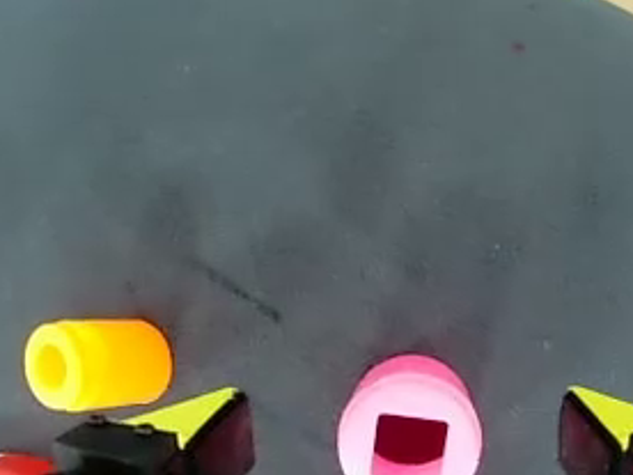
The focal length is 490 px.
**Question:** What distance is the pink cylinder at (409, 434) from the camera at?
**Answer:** 10.4 cm.

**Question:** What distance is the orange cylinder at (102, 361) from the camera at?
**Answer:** 14.0 cm.

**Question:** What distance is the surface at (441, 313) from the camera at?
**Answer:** 15.7 cm.

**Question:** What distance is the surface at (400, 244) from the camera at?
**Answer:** 16.4 cm.

